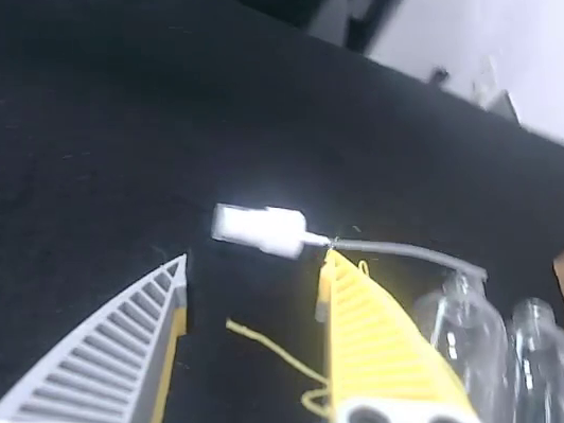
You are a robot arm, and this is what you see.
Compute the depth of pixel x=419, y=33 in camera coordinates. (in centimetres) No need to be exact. 190 cm
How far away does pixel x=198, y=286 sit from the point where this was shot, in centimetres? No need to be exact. 22 cm
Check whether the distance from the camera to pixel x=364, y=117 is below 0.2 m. no
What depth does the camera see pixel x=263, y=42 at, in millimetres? 366 mm
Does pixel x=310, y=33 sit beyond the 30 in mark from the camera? no
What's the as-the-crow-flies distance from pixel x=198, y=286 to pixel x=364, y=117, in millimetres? 197 mm
